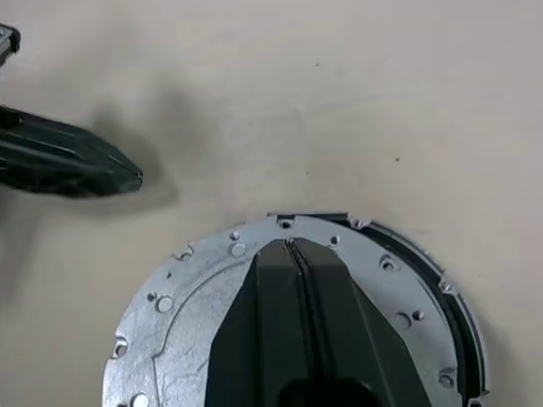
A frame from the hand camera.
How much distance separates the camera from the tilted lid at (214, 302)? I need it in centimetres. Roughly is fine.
From the lens, the tilted lid at (214, 302) is about 11 cm away.
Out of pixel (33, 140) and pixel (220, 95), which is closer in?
In the depth comparison of pixel (33, 140) and pixel (220, 95), the closer one is pixel (33, 140).
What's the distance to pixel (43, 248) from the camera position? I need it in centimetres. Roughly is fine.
The distance from the camera to pixel (43, 248) comes out to 19 cm.
